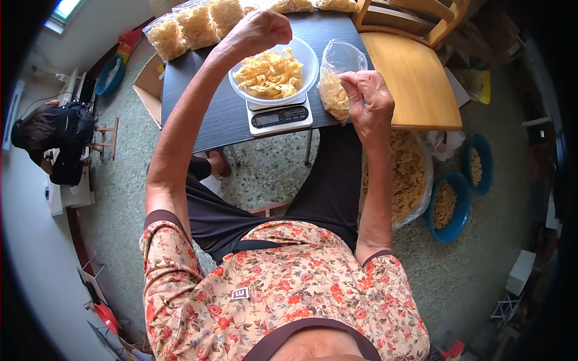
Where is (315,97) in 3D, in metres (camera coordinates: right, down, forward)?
(0.066, -0.180, 0.393)

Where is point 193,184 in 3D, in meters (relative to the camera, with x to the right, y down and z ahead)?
(-0.272, 0.024, 0.496)

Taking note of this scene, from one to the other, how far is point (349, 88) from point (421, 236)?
1135 millimetres

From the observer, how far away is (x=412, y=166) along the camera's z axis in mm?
732

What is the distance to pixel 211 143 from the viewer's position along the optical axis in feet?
1.306

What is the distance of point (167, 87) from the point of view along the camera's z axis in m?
0.415

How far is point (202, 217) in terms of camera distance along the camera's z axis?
456 mm

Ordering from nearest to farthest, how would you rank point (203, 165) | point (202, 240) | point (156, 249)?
point (156, 249), point (202, 240), point (203, 165)

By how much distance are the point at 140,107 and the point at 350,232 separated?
157.4 centimetres

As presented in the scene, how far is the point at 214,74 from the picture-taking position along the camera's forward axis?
0.200 metres

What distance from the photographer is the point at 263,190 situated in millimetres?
916

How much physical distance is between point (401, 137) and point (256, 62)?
726 millimetres

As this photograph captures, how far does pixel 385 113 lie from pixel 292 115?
20.5 cm

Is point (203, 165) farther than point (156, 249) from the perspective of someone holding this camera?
Yes

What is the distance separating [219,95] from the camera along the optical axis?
394mm

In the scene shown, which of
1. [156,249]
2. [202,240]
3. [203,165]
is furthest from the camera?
[203,165]

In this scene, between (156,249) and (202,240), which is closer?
(156,249)

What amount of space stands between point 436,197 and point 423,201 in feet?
1.062

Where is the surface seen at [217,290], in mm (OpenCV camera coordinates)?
(-86, 143, 188)

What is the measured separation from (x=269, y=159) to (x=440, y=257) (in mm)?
1409

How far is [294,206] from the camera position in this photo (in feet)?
1.702

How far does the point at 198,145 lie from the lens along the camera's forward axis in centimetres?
39.6
